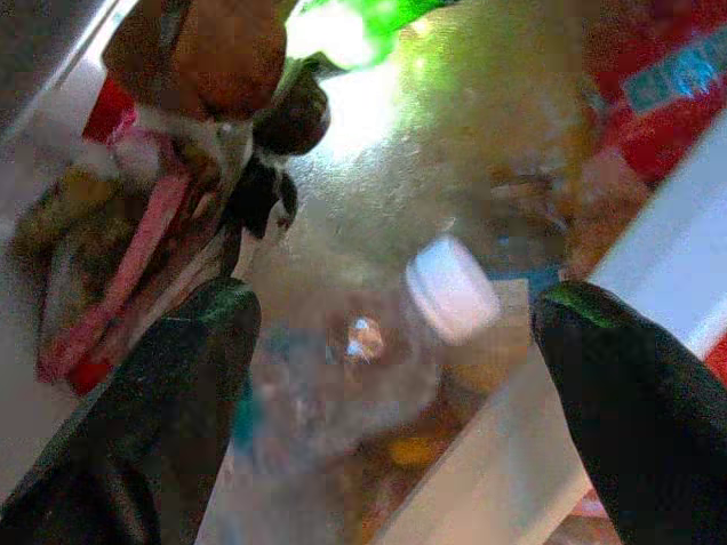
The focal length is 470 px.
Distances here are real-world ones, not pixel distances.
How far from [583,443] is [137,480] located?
74 millimetres

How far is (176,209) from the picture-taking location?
1.093ft

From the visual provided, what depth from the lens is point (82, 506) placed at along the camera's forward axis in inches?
2.19

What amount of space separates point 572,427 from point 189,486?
6.9 centimetres

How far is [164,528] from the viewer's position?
0.062 m

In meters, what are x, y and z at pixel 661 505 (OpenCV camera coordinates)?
(0.043, 0.033, 0.066)

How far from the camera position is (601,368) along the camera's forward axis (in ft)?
0.256

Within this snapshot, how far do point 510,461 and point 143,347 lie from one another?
0.297 feet

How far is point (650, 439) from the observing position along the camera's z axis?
0.067 m

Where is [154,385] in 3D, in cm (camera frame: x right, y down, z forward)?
(-2.9, 1.6, 6.5)

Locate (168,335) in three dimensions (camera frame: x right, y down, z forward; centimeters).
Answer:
(-3.1, 1.0, 7.4)

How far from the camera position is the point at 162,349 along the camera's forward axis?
0.233 feet

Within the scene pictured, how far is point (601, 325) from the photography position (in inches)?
3.11

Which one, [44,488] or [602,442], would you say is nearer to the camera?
[44,488]

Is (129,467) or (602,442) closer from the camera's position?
(129,467)

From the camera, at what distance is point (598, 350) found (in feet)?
0.257

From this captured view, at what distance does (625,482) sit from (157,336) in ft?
0.257

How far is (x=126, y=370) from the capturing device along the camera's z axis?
0.069 meters

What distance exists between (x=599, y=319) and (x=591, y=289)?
12 mm
